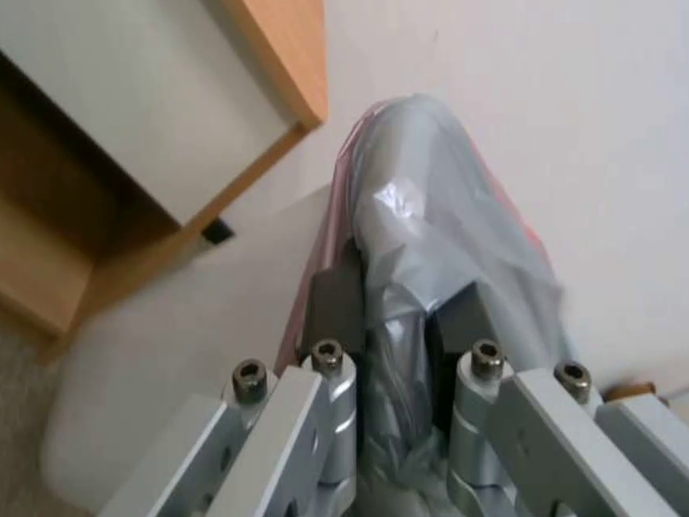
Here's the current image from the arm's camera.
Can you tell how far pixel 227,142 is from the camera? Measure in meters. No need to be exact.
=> 0.31 meters
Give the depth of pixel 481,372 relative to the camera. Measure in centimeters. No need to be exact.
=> 9 centimeters
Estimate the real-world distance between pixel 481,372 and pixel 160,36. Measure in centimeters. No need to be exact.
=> 27 centimeters
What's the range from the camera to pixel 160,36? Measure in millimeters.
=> 263 millimeters
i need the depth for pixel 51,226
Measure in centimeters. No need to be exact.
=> 49 centimeters
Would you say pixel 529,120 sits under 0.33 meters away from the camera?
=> No
